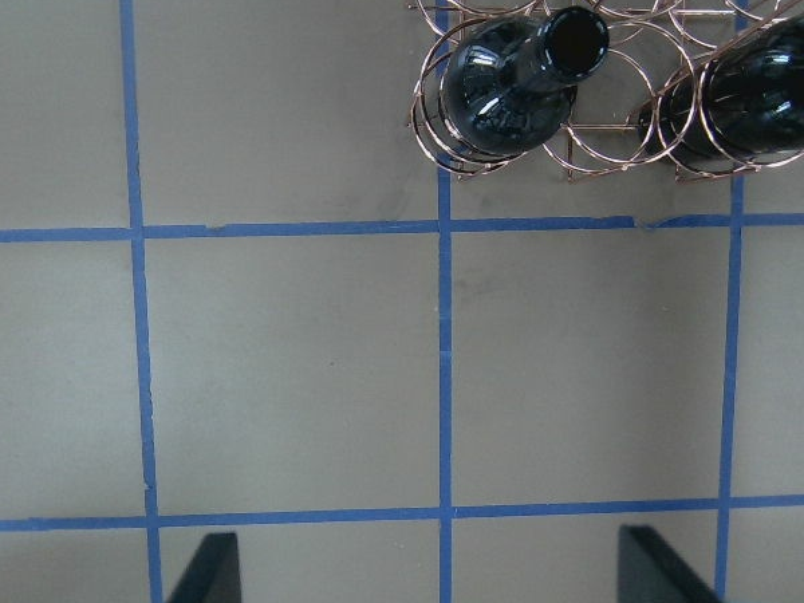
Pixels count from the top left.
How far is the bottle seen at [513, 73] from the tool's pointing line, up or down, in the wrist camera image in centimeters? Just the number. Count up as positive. +15.6
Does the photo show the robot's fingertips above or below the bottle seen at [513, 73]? below
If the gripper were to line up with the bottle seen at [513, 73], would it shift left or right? right
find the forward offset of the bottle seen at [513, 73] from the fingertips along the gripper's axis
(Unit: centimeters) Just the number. 15.4
